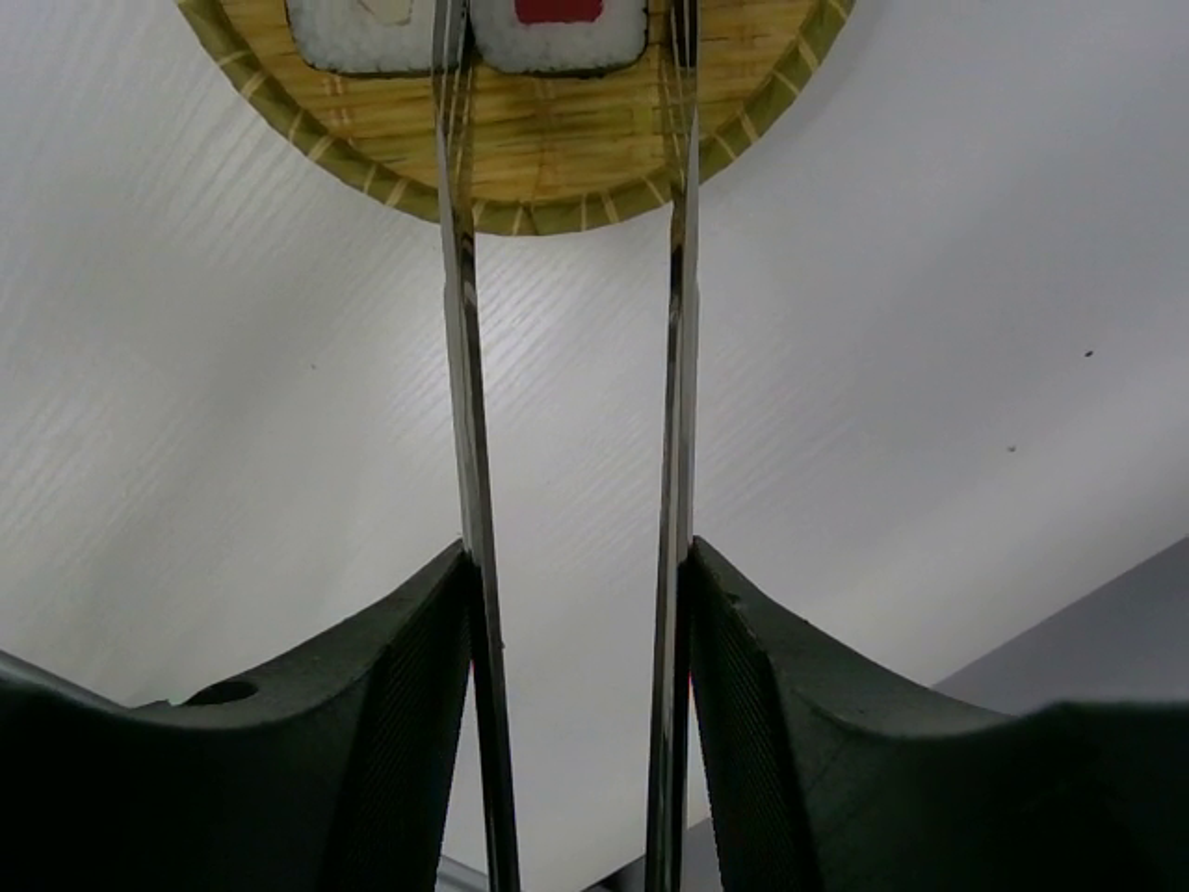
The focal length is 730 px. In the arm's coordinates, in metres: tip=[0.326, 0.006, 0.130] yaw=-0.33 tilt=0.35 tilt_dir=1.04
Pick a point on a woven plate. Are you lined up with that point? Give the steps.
Woven plate: pixel (567, 149)
Going straight down, the gripper lands at: (555, 341)
Gap right in the image ≈ 0.004 m
Gap up in the image ≈ 0.063 m
Image right, in the arm's axes = (cos(yaw), sin(yaw)) = (cos(-0.33), sin(-0.33)) = (0.946, -0.324)
Image up, in the arm's axes = (-sin(yaw), cos(yaw)) = (0.324, 0.946)
Move = gap right * image right + gap up * image up = 0.004 * (0.946, -0.324) + 0.063 * (0.324, 0.946) = (0.024, 0.058) m
New position = tip + move = (0.326, 0.006) + (0.024, 0.058) = (0.350, 0.064) m
Length of the move = sqrt(0.024^2 + 0.058^2) = 0.063 m
Lined up (within 0.02 m)? 0.063 >= 0.02, so no
